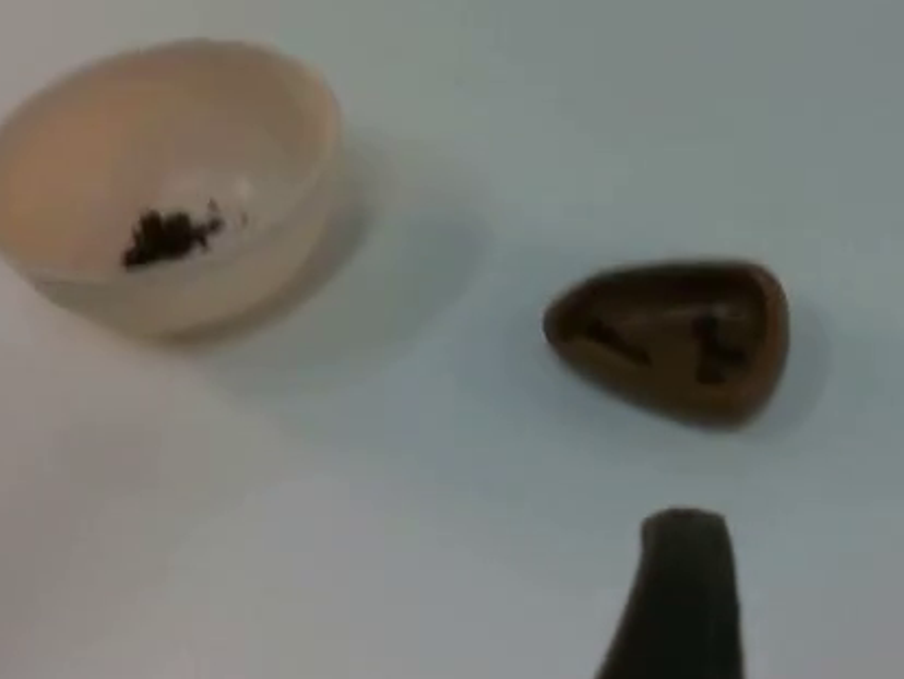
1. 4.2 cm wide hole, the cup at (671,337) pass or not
no
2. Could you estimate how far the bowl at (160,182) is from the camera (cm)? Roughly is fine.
Measured from the camera, the bowl at (160,182) is 60 cm away.
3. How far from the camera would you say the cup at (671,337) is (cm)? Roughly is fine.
The z-distance from the camera to the cup at (671,337) is 53 cm.
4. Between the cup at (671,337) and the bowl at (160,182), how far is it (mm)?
The real-world distance between the bowl at (160,182) and the cup at (671,337) is approximately 244 mm.
